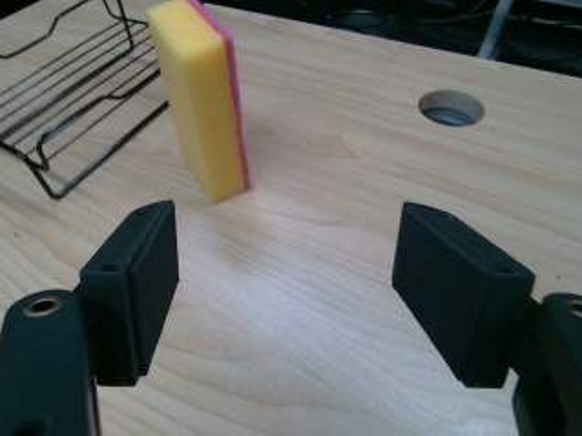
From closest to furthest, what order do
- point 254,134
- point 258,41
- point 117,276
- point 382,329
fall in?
point 117,276
point 382,329
point 254,134
point 258,41

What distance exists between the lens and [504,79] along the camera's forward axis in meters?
0.358

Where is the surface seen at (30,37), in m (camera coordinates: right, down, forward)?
(-0.313, -0.217, 0.444)

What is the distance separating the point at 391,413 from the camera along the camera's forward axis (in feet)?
0.613

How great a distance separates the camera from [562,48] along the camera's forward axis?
1666 mm

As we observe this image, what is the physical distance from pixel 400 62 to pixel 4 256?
36.3 centimetres

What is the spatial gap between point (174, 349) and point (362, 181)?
0.165 metres

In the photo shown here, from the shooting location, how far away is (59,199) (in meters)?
0.274

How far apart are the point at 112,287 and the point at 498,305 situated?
7.0 cm

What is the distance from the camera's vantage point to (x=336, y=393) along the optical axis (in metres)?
0.192

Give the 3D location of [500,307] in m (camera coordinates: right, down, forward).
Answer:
(0.038, 0.016, 0.075)

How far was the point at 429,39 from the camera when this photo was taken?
1696 mm

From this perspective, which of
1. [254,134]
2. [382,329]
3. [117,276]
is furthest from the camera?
[254,134]

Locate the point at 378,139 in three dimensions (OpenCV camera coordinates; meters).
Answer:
(0.066, -0.060, 0.310)

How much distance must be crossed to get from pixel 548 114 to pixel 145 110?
0.330 metres

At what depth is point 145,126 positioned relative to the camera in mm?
326

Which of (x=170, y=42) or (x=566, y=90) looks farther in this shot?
(x=566, y=90)

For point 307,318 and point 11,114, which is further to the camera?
point 11,114

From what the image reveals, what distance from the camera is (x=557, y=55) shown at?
1628 mm

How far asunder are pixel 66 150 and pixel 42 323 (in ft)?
0.976

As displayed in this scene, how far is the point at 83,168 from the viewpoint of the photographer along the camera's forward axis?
29.4 cm

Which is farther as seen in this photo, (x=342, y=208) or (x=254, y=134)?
(x=254, y=134)

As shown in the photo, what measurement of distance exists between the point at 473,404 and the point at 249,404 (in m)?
0.104
